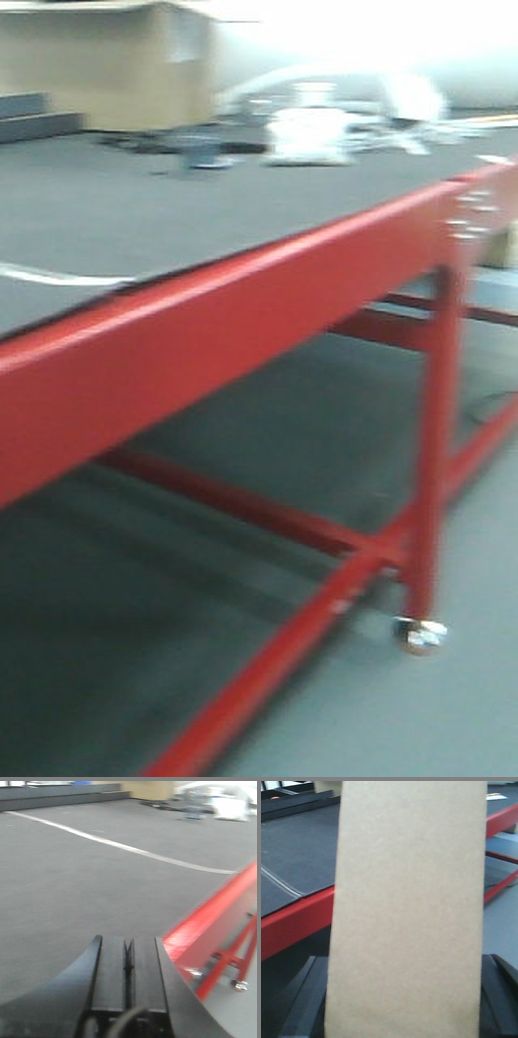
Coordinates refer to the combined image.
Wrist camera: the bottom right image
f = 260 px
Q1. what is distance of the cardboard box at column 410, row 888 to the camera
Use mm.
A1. Maybe 85 millimeters.

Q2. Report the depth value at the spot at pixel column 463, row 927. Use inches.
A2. Depth: 3.3 inches.

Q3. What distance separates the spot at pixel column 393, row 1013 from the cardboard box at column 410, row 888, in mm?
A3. Straight line: 39 millimeters.

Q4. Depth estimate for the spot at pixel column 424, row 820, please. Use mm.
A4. About 86 millimeters from the camera.

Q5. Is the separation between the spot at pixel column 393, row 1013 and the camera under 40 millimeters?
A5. No.

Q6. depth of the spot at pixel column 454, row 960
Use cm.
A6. Somewhere near 8.3 centimeters.

